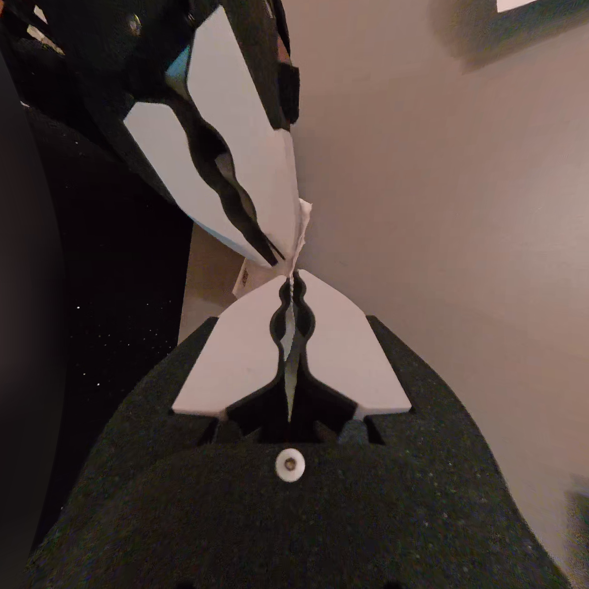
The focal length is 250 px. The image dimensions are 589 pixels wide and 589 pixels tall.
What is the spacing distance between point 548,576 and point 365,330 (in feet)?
0.197

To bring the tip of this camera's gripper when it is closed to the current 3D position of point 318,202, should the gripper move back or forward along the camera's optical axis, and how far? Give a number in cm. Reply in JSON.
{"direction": "forward", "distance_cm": 3.6}

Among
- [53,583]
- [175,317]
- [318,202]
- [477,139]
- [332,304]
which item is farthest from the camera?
[175,317]

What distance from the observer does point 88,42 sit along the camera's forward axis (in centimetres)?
9.8

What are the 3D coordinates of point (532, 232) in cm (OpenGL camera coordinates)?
(11.4, 3.0, -11.9)

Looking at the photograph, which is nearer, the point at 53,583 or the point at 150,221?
the point at 53,583

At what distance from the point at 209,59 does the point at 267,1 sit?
2.7 centimetres

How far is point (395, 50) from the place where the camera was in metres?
0.172

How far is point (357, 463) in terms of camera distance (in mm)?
50

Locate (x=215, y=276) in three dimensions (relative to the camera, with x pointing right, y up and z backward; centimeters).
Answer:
(-6.8, 1.6, -21.4)

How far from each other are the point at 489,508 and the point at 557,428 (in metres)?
0.092

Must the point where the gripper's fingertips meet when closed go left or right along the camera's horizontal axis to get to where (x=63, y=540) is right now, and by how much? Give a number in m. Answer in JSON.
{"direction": "left", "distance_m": 0.039}

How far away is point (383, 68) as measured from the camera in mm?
174

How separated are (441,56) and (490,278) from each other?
5.76 inches

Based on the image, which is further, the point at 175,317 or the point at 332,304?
the point at 175,317

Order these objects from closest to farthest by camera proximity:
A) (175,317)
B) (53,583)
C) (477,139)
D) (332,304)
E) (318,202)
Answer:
(53,583) → (332,304) → (477,139) → (318,202) → (175,317)

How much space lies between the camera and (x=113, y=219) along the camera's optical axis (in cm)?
21.1

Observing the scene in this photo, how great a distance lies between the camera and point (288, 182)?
108 millimetres

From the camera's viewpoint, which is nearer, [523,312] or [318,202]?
[523,312]

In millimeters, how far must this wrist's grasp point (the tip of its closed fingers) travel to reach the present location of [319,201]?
70

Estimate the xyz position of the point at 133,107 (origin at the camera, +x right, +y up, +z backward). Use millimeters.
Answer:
(-70, 81, -107)

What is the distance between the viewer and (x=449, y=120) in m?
0.147

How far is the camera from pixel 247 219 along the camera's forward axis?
125 mm

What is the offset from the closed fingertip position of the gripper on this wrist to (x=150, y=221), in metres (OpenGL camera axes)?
(-0.132, 0.057, -0.084)

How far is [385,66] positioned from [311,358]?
213 mm

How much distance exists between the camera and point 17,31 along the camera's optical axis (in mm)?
617

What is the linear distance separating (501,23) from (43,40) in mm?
1037
